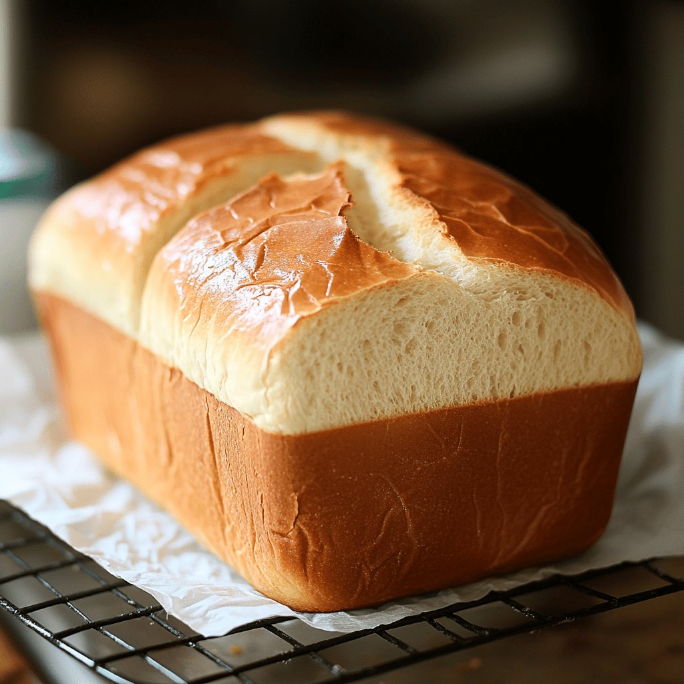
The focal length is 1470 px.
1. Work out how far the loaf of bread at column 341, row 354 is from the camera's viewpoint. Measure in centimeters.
About 45 centimeters
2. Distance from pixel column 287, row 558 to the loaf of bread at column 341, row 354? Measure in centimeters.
About 7 centimeters
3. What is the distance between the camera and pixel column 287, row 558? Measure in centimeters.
About 47 centimeters
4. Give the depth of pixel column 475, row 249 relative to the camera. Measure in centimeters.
About 47 centimeters
